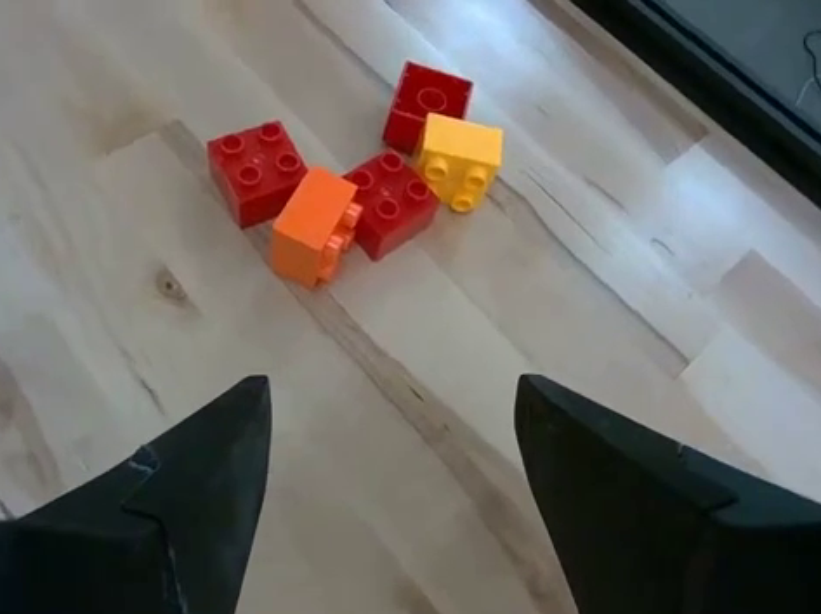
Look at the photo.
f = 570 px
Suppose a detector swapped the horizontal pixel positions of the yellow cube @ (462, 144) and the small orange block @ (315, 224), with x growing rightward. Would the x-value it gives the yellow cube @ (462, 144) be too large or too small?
too small
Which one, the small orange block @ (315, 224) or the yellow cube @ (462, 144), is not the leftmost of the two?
the yellow cube
